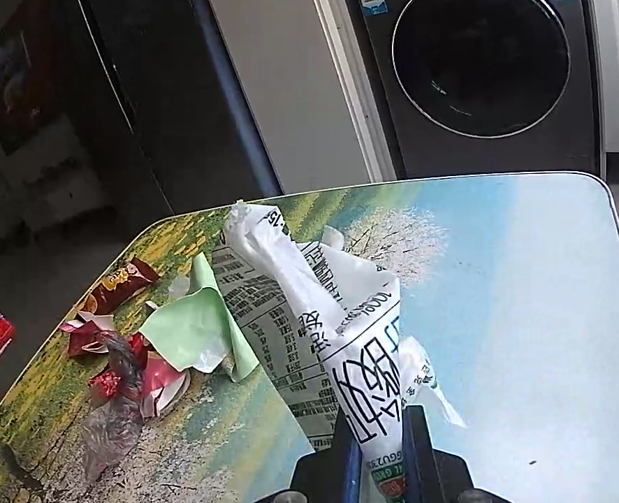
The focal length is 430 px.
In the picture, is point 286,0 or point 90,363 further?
point 286,0

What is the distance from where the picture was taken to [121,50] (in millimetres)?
1374

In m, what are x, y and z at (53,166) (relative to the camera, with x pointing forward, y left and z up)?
(2.712, 1.888, 0.670)

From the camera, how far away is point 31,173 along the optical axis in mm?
2913

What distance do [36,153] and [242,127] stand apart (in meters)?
2.386

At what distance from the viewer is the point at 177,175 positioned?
1623 millimetres

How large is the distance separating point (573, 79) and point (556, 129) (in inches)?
6.28

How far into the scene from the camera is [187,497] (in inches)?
8.18

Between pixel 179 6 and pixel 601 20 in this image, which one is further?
pixel 179 6

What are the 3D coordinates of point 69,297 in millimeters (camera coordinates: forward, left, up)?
(1860, 1181, -183)

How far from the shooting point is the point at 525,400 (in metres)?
0.182

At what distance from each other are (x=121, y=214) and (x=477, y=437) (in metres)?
2.065

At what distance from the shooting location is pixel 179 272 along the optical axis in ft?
1.445

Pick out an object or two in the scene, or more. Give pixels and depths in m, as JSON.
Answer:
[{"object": "white printed plastic bag", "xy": [330, 326], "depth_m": 0.104}, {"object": "washing machine", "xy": [484, 47], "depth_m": 0.973}]

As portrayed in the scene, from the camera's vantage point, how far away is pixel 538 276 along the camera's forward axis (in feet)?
0.810

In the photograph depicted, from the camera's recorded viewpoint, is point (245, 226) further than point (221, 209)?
No

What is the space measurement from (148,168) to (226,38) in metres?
0.707

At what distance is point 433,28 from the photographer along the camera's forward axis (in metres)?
1.002
